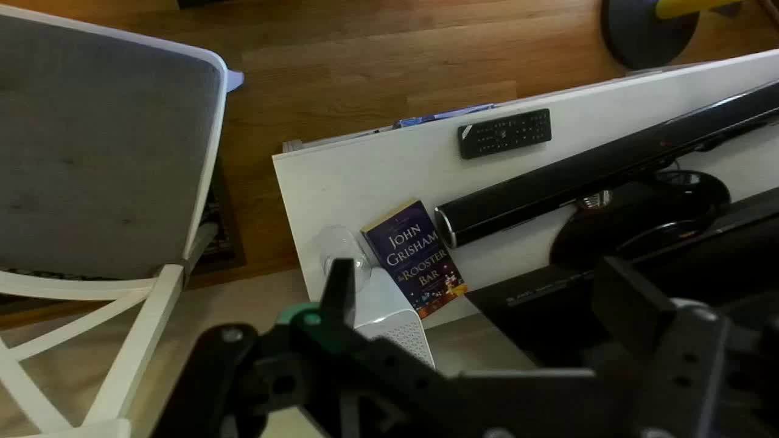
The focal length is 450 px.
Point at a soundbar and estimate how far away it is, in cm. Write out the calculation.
Pixel: (596, 170)
Endpoints: (604, 144), (620, 184)
Size in the image = √((620 − 604)² + (184 − 144)²) = 43 px
Actual size ≈ 7.3 cm
Depth = focal length × actual size / size in the image = 450 × 7.3 / 43 = 76.4 cm
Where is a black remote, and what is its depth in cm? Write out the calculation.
Pixel: (505, 133)
Endpoints: (458, 144), (550, 124)
Size in the image = √((550 − 458)² + (144 − 124)²) = 94 px
Actual size ≈ 16.2 cm
Depth = focal length × actual size / size in the image = 450 × 16.2 / 94 = 77.6 cm
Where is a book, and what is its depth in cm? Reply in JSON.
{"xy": [414, 256], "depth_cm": 74.2}
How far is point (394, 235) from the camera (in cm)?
72.7
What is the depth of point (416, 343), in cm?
58.6
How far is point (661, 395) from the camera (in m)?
0.080
